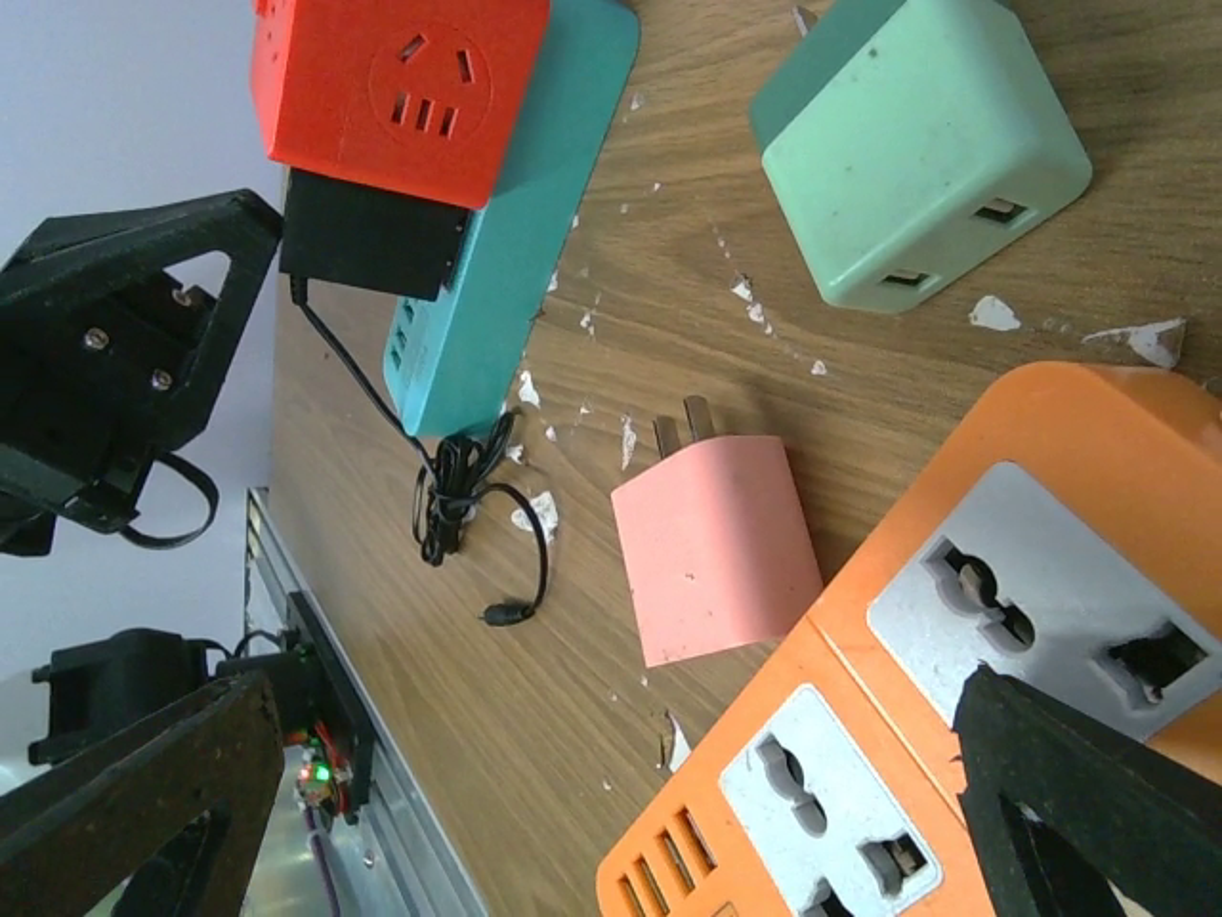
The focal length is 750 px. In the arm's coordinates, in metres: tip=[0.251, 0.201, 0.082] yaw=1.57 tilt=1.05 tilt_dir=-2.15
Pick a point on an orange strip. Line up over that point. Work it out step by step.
Orange strip: at (898, 765)
Where the gripper would land: (832, 671)
Error right in the image ~ 0.012 m
Error up in the image ~ -0.012 m
Image right, in the arm's axes = (cos(yaw), sin(yaw)) = (cos(1.57), sin(1.57)) = (0.001, 1.000)
Image up, in the arm's axes = (-sin(yaw), cos(yaw)) = (-1.000, 0.001)
Move = error right * image right + error up * image up = 0.012 * (0.001, 1.000) + (-0.012) * (-1.000, 0.001) = (0.012, 0.012) m
Target = tip + move = (0.251, 0.201) + (0.012, 0.012) = (0.263, 0.213) m
Length of the move = sqrt(0.012**2 + 0.012**2) = 0.017 m
Lined up before moving (within 0.02 m)? 0.017 < 0.02, so yes
